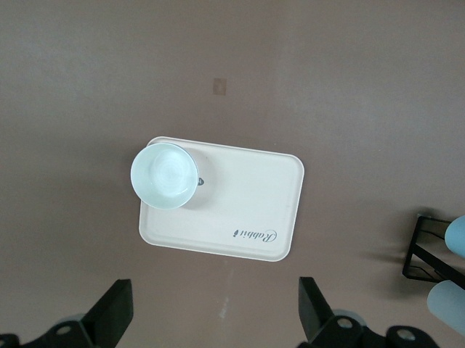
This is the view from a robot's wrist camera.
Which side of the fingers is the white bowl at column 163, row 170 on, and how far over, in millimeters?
124 to the left
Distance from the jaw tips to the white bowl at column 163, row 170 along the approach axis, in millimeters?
372
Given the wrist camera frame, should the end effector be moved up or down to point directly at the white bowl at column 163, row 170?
up
